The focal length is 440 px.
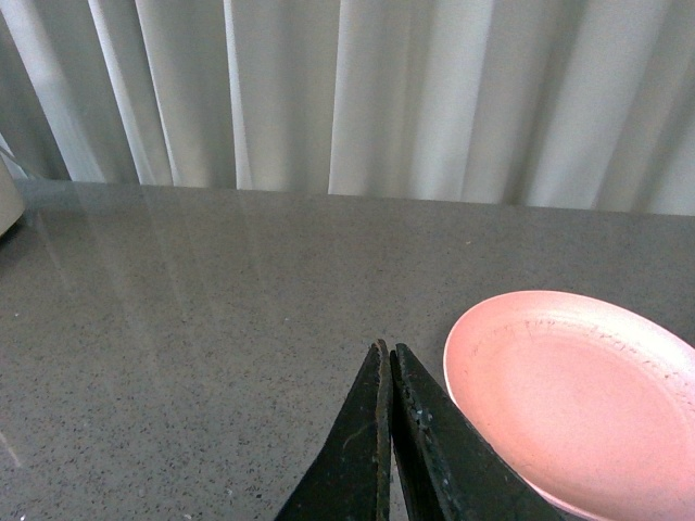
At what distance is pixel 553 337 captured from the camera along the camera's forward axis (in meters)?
0.41

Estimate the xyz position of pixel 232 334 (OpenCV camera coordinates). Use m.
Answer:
(-0.113, 0.067, 0.430)

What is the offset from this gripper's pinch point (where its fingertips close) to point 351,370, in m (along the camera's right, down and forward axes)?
(-0.005, 0.072, 0.287)

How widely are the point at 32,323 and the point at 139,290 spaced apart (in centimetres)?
10.8

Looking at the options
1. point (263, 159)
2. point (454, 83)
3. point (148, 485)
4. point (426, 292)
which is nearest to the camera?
point (148, 485)

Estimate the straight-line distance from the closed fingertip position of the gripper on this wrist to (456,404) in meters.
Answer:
0.24

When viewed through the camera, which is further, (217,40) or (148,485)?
(217,40)

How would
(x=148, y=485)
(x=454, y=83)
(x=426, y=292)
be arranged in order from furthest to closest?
(x=454, y=83), (x=426, y=292), (x=148, y=485)

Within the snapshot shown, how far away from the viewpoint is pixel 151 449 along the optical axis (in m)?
0.33

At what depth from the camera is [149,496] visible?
11.61 inches

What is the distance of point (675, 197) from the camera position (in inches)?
24.67

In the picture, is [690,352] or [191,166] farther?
[191,166]

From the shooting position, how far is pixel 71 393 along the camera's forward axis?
37.2cm

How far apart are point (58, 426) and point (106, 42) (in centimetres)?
49.5

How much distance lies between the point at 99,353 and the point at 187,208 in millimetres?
312

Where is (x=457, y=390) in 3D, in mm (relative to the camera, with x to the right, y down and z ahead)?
(87, 97, 340)

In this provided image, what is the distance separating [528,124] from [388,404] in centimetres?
62.7

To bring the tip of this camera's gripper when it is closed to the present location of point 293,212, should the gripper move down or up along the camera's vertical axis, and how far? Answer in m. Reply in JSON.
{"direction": "up", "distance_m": 0.104}

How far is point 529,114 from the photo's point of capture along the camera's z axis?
1.959 ft

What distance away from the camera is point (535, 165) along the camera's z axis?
0.64m

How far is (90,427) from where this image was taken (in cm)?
34.2

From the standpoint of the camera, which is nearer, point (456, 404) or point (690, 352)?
point (456, 404)

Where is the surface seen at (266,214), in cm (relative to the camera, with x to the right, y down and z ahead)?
(-12.0, -7.9, 65.0)

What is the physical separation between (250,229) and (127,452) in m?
0.35

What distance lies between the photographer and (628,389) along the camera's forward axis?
1.192 feet

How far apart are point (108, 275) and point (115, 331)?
115mm

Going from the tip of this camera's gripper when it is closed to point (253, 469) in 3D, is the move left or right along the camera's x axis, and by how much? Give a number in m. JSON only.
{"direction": "left", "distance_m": 0.076}
